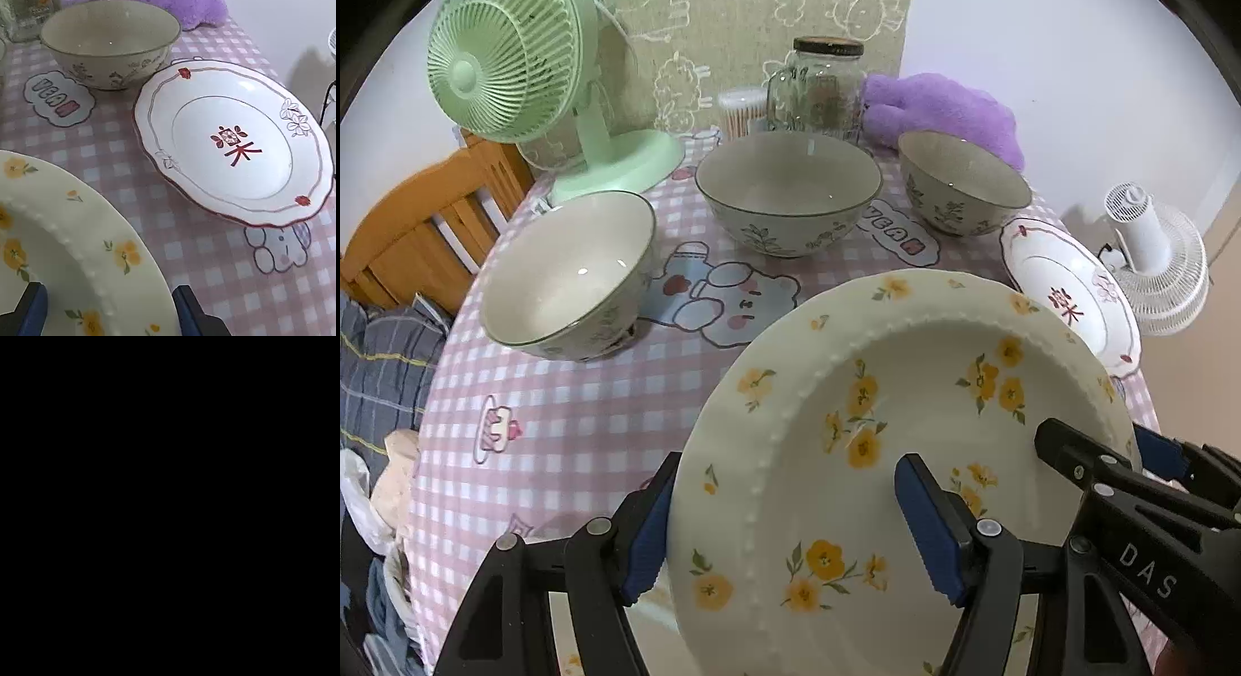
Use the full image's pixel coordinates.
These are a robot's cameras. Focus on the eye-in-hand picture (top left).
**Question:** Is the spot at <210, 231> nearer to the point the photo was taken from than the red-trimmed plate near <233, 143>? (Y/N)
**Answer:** Y

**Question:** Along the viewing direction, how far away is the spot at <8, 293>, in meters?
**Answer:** 0.106 m

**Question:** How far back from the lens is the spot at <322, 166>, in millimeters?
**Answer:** 221 mm

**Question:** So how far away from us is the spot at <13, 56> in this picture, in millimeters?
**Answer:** 307 mm

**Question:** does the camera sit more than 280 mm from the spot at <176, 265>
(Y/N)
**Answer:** N

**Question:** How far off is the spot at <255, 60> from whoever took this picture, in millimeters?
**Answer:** 349 mm

